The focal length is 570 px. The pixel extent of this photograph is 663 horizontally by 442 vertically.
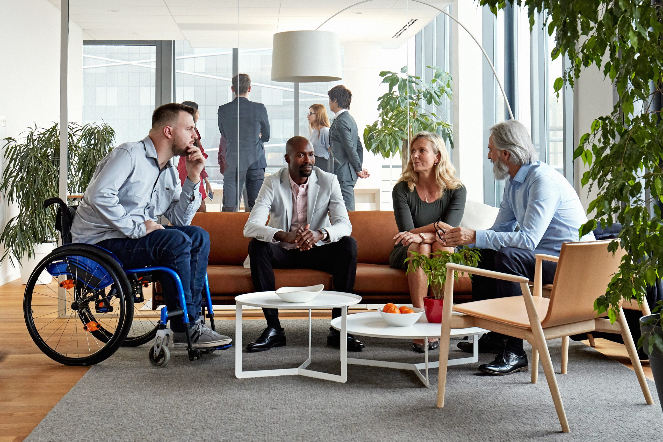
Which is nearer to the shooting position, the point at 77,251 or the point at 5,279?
the point at 77,251

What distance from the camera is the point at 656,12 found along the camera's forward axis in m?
1.32

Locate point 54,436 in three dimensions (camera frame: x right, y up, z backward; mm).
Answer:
(-928, -723, -1926)

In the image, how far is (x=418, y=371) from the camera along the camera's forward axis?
8.50 feet

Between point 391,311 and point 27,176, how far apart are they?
13.9 ft

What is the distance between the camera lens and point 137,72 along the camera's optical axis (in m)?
4.67

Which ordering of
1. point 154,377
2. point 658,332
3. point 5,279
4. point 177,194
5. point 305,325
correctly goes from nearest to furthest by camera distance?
1. point 658,332
2. point 154,377
3. point 177,194
4. point 305,325
5. point 5,279

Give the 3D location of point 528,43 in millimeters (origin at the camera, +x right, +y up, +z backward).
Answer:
(1734, 1564, -5059)

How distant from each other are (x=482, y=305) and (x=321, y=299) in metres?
0.73

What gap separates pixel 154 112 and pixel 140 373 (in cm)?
132

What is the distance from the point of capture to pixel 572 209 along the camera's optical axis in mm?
2922

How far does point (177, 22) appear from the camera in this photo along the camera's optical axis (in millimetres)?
4777

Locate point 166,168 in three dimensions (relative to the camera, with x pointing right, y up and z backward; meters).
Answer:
(-0.88, 0.28, -3.05)

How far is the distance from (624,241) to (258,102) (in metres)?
3.75

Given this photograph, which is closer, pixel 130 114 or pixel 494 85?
pixel 130 114

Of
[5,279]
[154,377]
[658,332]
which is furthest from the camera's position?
[5,279]

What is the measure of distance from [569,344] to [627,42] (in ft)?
7.88

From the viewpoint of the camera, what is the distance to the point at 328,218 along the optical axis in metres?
3.51

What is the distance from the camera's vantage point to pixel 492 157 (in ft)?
10.2

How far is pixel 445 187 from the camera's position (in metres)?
3.55

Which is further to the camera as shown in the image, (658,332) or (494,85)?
(494,85)

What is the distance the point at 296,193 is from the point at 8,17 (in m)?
3.85

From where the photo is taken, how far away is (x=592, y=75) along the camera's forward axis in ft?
13.1
